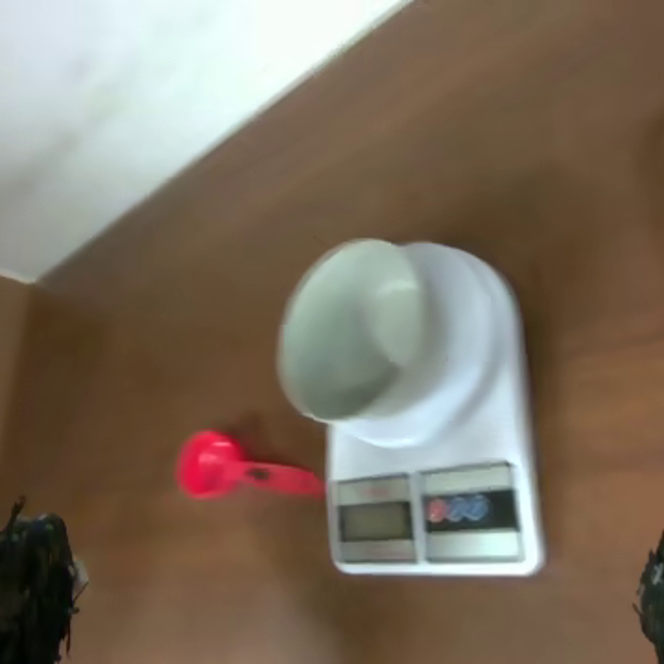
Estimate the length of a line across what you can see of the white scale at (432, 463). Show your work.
Real size ≈ 21.2 cm
Edges: (435, 246), (435, 574)
Size in pixels = 574 − 246 = 328 px
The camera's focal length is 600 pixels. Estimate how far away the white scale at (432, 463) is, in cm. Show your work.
Distance from the camera = focal length × real size ÷ size in pixels = 600 × 21.2 ÷ 328 = 38.8 cm
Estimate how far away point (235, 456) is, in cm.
52.4
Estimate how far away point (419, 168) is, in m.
0.504
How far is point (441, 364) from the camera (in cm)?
37.0
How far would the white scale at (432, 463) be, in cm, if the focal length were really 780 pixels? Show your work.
Distance from the camera = focal length × real size ÷ size in pixels = 780 × 21.2 ÷ 328 = 50.4 cm
